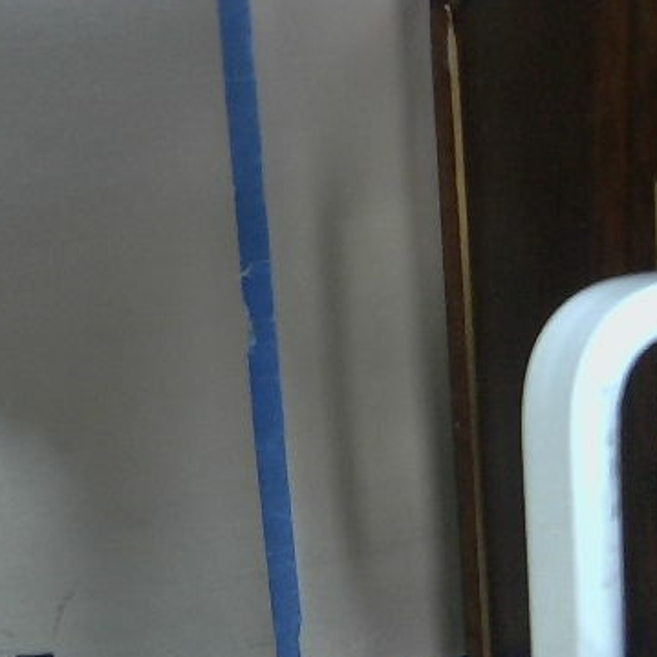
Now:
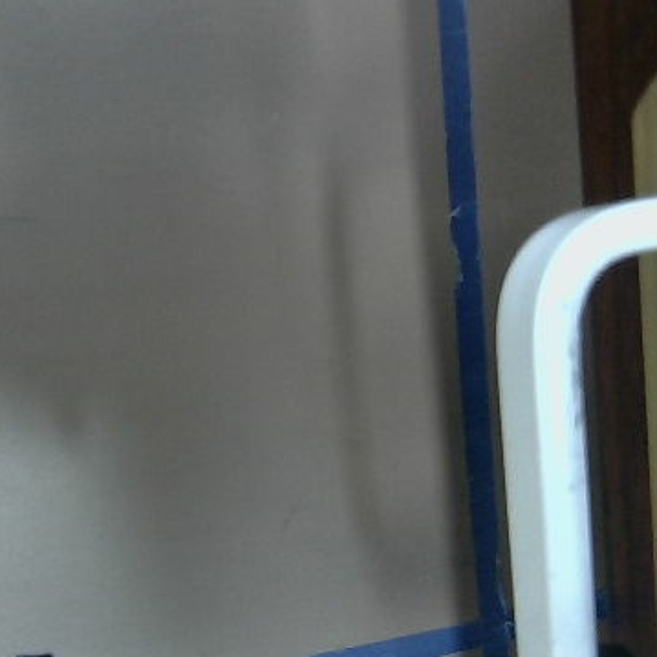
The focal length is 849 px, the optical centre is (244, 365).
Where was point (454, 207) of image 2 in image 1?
[245, 267]
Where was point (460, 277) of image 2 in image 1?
[253, 339]
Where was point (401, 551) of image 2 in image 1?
[193, 634]
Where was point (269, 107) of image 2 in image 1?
[31, 159]
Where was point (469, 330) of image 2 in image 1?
[264, 397]
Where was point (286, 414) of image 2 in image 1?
[58, 492]
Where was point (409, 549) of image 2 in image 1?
[201, 632]
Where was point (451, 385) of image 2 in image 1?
[245, 455]
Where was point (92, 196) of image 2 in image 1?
out of view
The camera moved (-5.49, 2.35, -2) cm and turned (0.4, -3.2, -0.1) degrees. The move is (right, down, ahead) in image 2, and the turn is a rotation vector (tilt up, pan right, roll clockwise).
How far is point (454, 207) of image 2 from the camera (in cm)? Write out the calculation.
In image 1: (245, 267)
Lens distortion: small
Without the rotation = (245, 267) rotated by (-0.4, 3.2, 0.1) degrees = (293, 273)
Disparity in x = 293 - 454 = -161 px
Pixels from centre = 293 - 244 = 49 px
Depth = (focal length · move right - pixels from centre · move ahead) / disparity = (849 · (-5.49) - 49 · (-2)) / (-161) = (-4661.01 - (-98)) / (-161) = -4563.01 / (-161) = 28.3 cm
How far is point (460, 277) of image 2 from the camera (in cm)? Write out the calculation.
In image 1: (253, 339)
Lens distortion: small
Without the rotation = (253, 339) rotated by (-0.4, 3.2, 0.1) degrees = (301, 345)
Disparity in x = 301 - 460 = -159 px
Pixels from centre = 301 - 244 = 57 px
Depth = (focal length · move right - pixels from centre · move ahead) / disparity = (849 · (-5.49) - 57 · (-2)) / (-159) = (-4661.01 - (-114)) / (-159) = -4547.01 / (-159) = 28.6 cm
